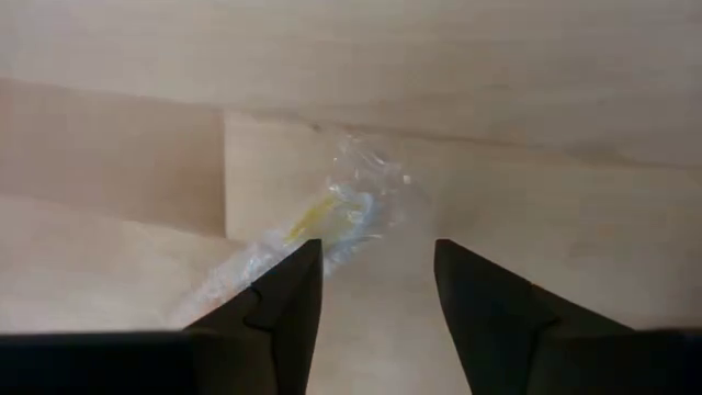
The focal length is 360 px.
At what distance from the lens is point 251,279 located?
13.1 cm

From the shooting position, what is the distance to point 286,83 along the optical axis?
0.355 feet

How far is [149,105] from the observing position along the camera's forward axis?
0.12 meters

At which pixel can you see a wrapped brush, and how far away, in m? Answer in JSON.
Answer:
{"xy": [318, 224], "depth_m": 0.120}

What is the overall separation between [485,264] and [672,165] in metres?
0.06

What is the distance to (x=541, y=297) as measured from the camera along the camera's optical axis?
0.07m

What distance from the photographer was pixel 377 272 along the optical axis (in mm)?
121

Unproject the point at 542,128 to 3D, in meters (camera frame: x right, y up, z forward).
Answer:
(0.054, 0.018, 0.098)

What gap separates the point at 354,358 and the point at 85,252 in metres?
0.12

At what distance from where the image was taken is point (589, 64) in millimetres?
92

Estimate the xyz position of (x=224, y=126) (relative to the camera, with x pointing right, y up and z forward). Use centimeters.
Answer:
(-4.1, 2.2, 11.6)

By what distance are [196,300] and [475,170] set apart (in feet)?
0.37

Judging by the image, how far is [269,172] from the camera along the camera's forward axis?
0.12m

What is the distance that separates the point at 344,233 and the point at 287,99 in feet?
0.15

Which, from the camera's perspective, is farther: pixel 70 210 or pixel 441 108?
pixel 70 210

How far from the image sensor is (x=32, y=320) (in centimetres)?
16.3
